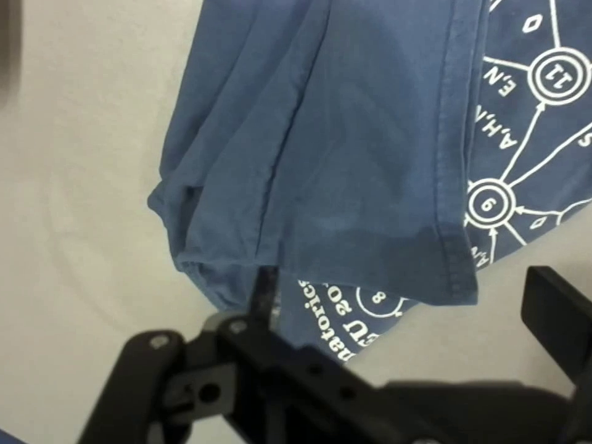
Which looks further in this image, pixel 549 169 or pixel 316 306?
pixel 316 306

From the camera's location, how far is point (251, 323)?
0.117 metres

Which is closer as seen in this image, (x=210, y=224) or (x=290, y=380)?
(x=290, y=380)

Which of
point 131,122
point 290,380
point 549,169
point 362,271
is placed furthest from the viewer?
point 131,122

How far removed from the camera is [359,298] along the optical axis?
310 mm

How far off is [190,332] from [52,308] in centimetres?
15.0

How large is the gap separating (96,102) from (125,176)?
0.193 feet

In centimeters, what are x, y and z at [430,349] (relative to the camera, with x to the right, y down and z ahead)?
(10.6, 10.0, 35.1)

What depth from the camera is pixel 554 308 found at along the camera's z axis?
13.6 cm

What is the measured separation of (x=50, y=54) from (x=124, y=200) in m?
0.120

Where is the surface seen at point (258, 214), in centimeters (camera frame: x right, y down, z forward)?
(-2.4, -0.5, 28.8)

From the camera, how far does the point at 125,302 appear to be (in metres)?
0.429

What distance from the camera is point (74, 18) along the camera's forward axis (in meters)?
0.328

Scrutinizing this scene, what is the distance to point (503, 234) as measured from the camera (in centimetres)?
25.4

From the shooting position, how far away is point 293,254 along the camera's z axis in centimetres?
29.1

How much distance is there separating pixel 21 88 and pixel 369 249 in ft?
0.986

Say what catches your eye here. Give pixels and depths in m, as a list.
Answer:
- cloth (348, 148): 0.265 m

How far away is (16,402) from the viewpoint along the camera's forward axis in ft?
1.790
